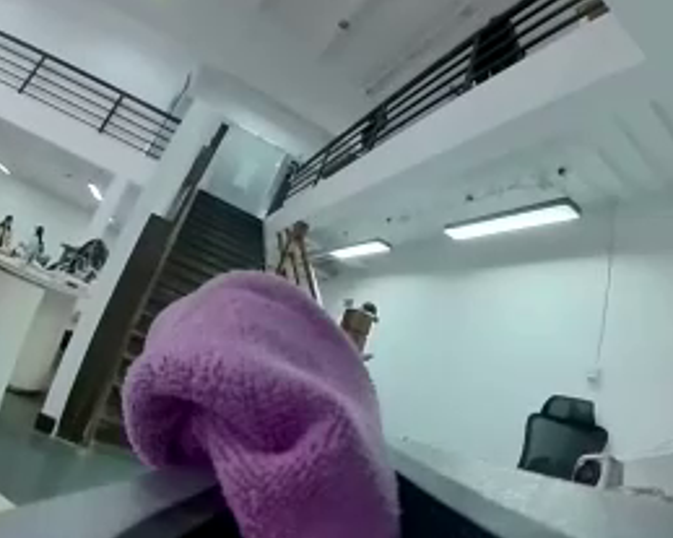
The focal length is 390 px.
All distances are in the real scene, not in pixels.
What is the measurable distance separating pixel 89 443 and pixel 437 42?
664.8cm

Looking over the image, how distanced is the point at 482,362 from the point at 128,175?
560.7 cm

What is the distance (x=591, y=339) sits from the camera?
2.330m

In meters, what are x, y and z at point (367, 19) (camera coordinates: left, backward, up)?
(-0.500, -5.682, 4.057)

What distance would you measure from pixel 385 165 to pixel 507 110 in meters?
1.331

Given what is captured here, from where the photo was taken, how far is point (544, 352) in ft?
8.569

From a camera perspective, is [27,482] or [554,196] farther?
[554,196]

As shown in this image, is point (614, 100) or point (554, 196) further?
point (554, 196)

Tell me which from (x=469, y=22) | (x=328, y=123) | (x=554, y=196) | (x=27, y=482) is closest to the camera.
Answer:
(x=27, y=482)

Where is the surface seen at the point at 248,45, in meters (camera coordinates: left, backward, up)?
(1.575, -6.255, 3.945)

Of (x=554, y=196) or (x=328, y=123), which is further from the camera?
(x=328, y=123)

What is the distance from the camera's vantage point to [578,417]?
2.147 m

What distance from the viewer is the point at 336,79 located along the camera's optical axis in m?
6.916

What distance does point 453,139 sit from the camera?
7.856ft

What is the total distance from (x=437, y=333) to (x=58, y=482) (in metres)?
3.161

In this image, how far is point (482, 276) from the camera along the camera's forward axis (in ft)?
11.349

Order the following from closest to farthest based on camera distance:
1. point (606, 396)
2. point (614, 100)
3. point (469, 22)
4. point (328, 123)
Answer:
point (614, 100) < point (606, 396) < point (469, 22) < point (328, 123)

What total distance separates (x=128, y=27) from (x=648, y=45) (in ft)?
24.353

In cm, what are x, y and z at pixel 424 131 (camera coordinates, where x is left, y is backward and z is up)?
(-64.8, -273.7, 101.1)

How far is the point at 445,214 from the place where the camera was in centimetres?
366.1

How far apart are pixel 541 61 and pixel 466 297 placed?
2.219 m

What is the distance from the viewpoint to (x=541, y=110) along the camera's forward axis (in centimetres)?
181.8

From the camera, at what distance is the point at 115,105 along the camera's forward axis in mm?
5579
